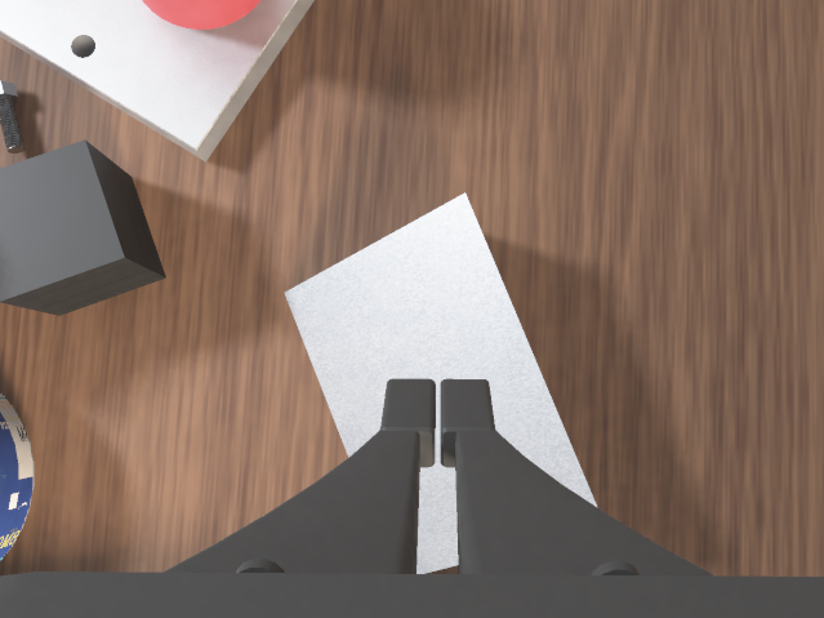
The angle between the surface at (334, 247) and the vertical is 90 deg.
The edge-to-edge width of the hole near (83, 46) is 9 millimeters.
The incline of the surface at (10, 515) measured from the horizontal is 90 deg.
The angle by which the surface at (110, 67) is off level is 0 deg.
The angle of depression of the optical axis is 83 deg.
